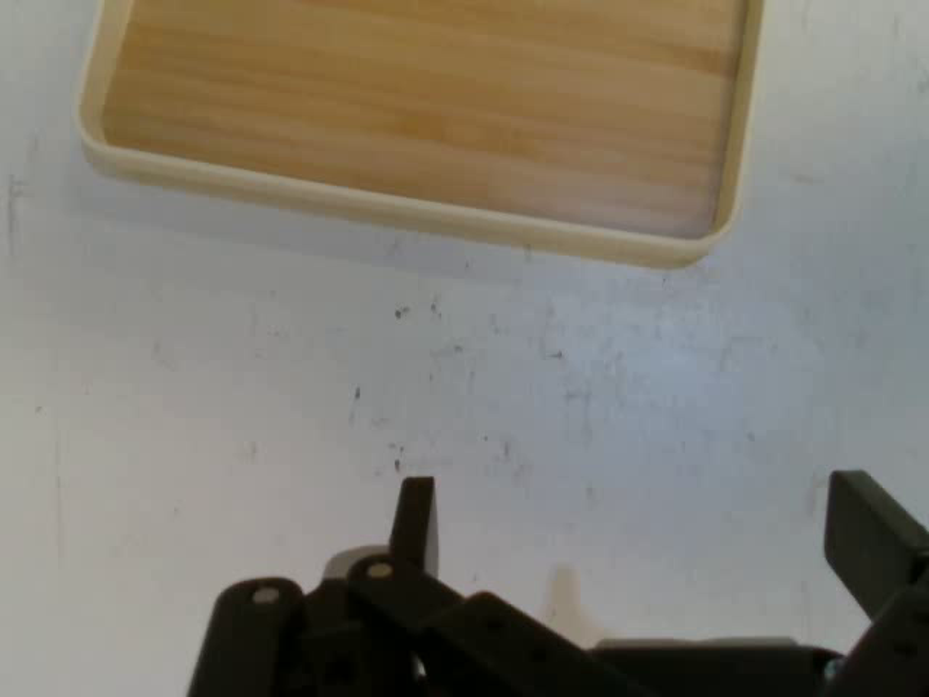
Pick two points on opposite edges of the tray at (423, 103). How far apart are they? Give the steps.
True size ≈ 28.9 cm
Edge pixels: (83, 133), (746, 133)
Apparent size = 746 - 83 = 663 px
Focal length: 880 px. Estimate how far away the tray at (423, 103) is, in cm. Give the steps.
Depth = focal length · true size / apparent size = 880 · 28.9 / 663 = 38.4 cm
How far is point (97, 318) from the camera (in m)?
0.39
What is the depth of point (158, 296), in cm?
38.8
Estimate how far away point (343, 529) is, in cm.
37.1
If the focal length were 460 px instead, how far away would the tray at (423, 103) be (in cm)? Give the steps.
Depth = focal length · true size / apparent size = 460 · 28.9 / 663 = 20.1 cm
